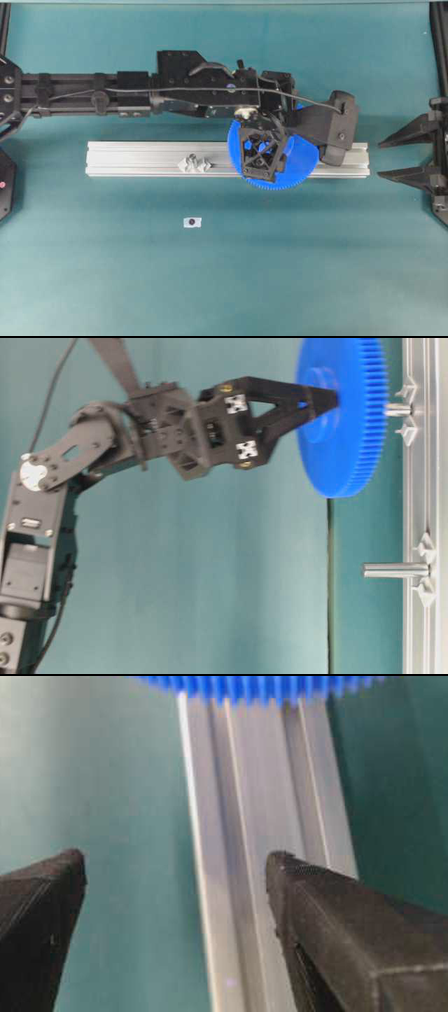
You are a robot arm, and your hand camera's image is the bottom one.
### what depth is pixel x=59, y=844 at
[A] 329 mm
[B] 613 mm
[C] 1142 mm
[A]

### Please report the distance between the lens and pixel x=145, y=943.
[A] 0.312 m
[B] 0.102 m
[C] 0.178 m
[A]

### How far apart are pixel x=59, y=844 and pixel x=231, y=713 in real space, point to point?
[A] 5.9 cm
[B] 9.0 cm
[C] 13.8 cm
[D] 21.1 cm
[B]

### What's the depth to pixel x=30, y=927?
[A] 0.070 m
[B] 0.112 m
[B]

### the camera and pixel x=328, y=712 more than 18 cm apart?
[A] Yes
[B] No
[A]

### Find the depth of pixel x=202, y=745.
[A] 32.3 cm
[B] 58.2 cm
[A]

